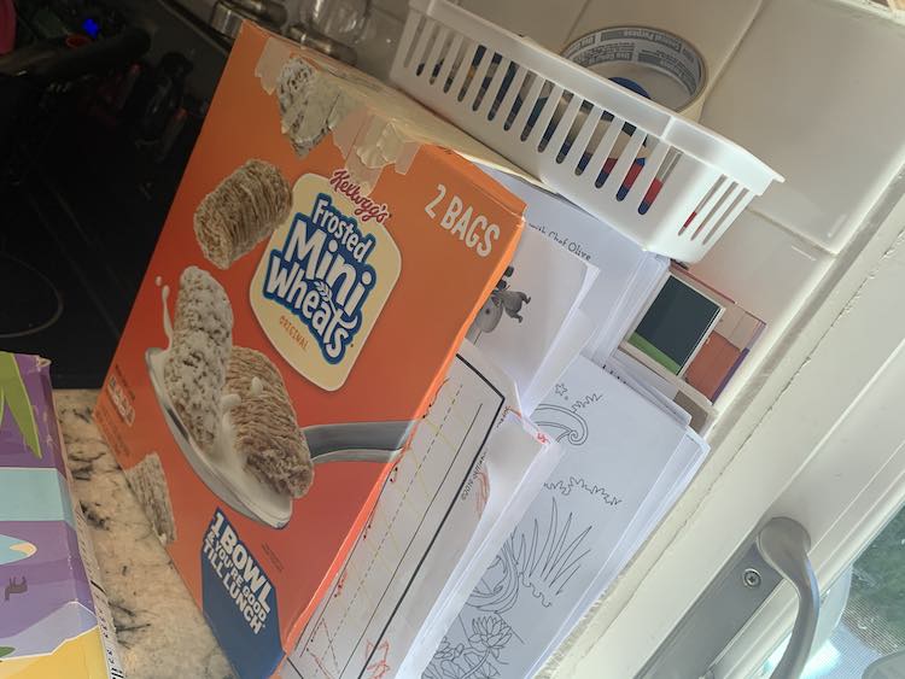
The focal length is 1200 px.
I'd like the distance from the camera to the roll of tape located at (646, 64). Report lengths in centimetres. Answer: That's 95.5 cm.
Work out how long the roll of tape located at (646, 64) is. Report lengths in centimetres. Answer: 11.0 cm.
